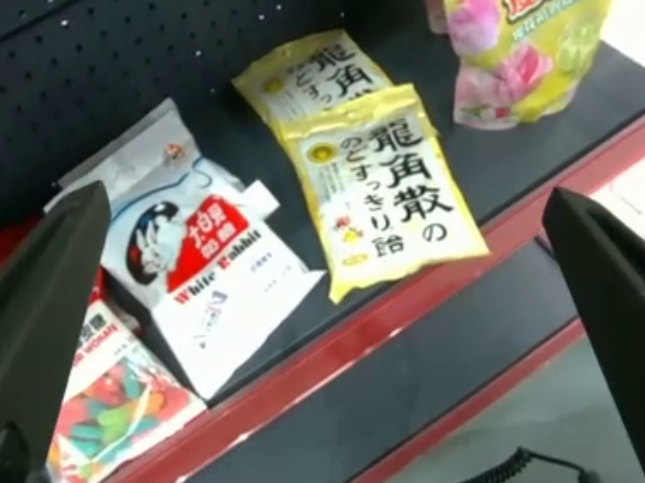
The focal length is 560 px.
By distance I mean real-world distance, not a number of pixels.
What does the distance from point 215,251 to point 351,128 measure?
177 mm

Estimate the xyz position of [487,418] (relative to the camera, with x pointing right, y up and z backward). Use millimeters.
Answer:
(254, -274, -898)

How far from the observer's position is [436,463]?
876 mm

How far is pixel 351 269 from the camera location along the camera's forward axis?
460mm

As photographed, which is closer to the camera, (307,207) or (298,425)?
(307,207)

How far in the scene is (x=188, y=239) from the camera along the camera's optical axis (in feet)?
1.53

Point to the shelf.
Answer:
(461, 298)

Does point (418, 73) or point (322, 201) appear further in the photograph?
point (418, 73)

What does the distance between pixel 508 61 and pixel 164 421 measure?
1.314 feet

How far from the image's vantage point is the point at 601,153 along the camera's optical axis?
53.0cm

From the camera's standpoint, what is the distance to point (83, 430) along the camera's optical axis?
1.399 ft

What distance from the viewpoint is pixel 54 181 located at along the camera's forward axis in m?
0.56

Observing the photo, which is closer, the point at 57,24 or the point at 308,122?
the point at 57,24

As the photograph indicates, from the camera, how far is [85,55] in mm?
488

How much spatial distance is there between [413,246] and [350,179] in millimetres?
84

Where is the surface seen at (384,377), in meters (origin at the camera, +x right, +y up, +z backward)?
(0.089, -0.198, -0.833)

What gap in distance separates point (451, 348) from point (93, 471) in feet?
1.83

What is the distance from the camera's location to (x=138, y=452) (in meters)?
0.43
